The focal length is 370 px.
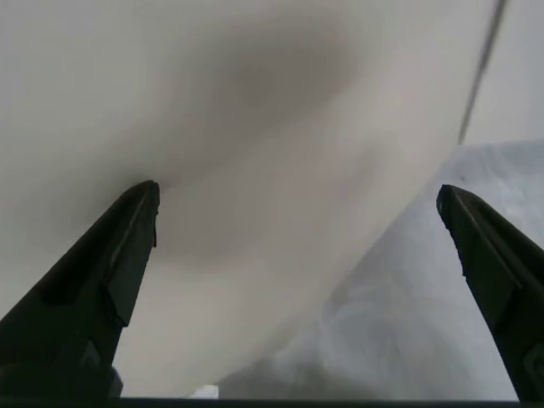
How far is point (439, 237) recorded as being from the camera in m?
0.644

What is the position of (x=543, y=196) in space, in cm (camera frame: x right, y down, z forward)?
(43.5, -1.2, 58.7)

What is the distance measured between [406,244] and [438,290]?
9.3 centimetres

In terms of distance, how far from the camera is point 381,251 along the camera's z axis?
683 millimetres

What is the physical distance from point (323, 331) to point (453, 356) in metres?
0.220

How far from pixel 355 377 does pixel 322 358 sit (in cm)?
6.5

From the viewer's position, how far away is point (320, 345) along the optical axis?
684 millimetres

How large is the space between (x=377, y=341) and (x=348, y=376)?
0.269ft

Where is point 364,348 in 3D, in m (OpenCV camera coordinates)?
(0.163, 0.255, 0.652)

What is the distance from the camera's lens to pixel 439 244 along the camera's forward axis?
25.17 inches

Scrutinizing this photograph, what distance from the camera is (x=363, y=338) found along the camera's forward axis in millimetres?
657

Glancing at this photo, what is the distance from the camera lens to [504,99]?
35.9 centimetres

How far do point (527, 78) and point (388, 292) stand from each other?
1.413ft

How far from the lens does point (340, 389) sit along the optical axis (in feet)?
2.136

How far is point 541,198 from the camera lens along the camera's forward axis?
58.7 centimetres

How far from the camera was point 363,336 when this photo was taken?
25.88 inches

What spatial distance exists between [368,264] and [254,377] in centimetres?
31.4

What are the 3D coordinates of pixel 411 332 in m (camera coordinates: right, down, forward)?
(0.237, 0.219, 0.626)
